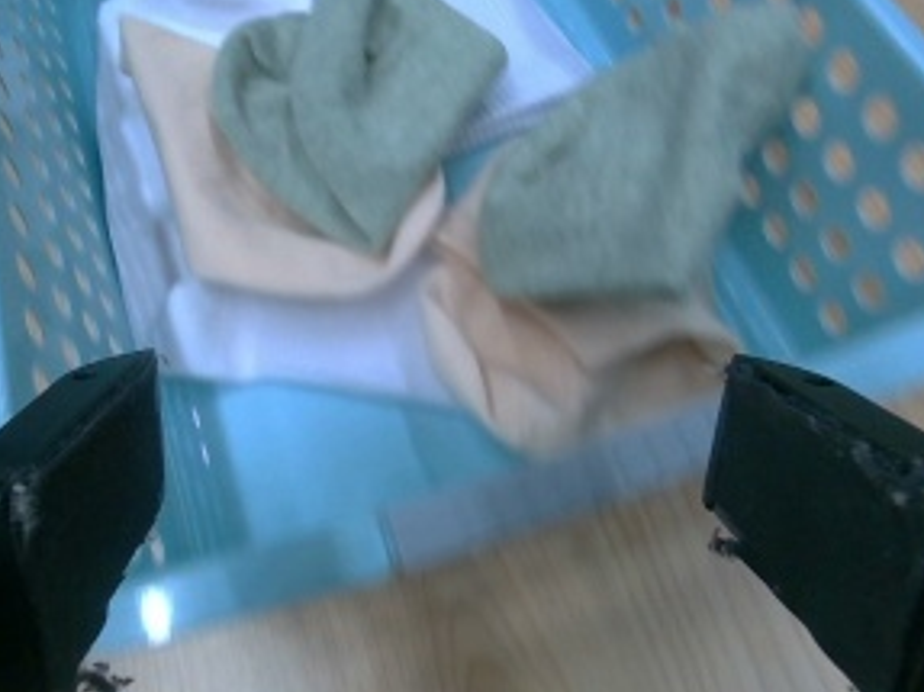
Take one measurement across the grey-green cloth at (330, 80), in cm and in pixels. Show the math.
True size: about 7.6 cm
Edge pixels: (248, 25), (443, 156)
Size in pixels = sqrt((443 - 248)^2 + (156 - 25)^2) = 235 px
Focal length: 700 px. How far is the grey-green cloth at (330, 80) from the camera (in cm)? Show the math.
Depth = focal length * true size / size in pixels = 700 * 7.6 / 235 = 22.6 cm
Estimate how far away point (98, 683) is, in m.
0.187
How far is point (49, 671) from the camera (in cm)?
6.7
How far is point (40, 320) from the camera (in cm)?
15.9
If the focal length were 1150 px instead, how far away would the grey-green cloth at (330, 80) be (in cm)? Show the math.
Depth = focal length * true size / size in pixels = 1150 * 7.6 / 235 = 37.2 cm
